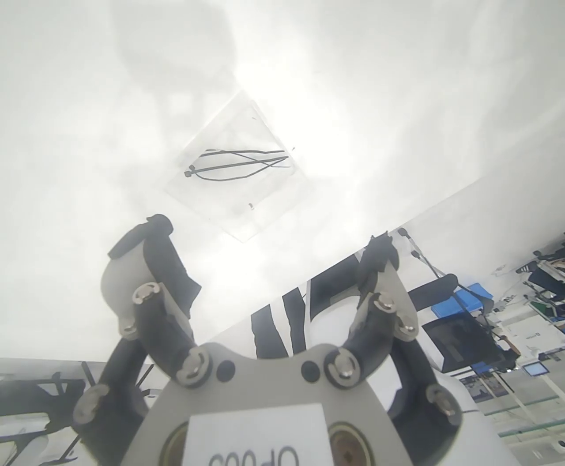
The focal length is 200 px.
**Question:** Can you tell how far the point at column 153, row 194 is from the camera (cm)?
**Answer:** 19.5 cm.

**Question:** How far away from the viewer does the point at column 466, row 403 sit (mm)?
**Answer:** 282 mm.

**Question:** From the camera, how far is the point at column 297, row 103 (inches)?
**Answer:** 6.7 in.

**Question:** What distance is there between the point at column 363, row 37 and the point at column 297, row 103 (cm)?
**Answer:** 6.4 cm.

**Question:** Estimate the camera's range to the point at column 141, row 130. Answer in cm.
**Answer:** 15.8 cm.

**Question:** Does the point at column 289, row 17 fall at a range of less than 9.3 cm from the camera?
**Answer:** No.

